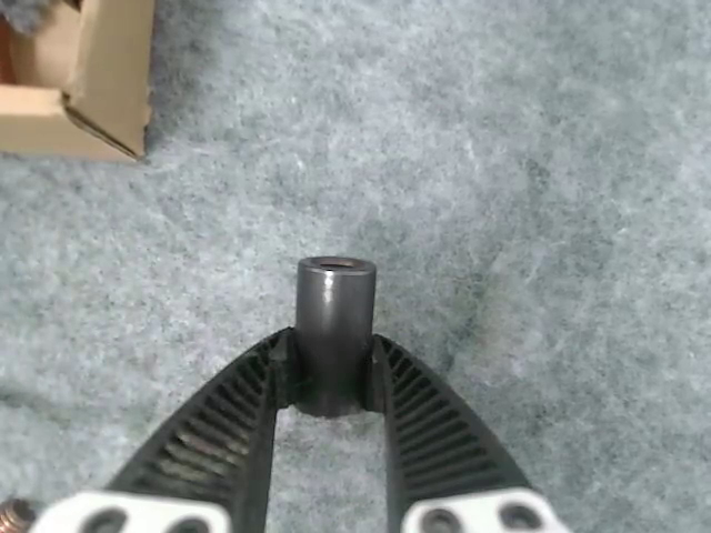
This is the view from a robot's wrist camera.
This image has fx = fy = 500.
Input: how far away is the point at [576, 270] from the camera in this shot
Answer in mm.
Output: roughly 143 millimetres
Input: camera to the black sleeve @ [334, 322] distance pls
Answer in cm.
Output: roughly 11.4 centimetres
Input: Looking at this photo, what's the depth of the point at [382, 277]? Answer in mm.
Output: roughly 141 millimetres
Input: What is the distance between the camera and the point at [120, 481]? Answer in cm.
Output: roughly 7.5 centimetres
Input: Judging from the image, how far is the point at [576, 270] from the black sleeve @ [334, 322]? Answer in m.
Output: roughly 0.074 metres
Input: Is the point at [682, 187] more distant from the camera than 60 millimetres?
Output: yes
